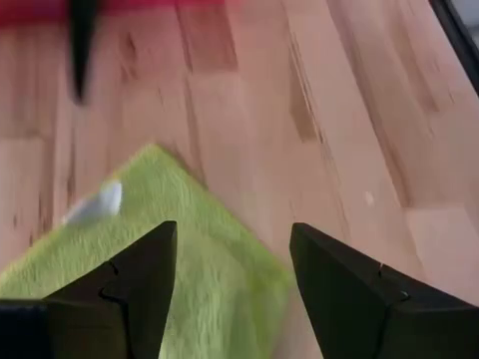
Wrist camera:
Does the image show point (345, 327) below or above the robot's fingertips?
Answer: Below.
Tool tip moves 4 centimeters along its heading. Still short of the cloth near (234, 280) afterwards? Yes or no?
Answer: Yes.
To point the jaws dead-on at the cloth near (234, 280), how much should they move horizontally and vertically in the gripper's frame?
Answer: 0.3 centimeters to the right, 6.2 centimeters down.
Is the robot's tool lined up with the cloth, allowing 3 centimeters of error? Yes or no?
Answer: No.
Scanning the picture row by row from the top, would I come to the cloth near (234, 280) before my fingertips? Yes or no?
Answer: No.
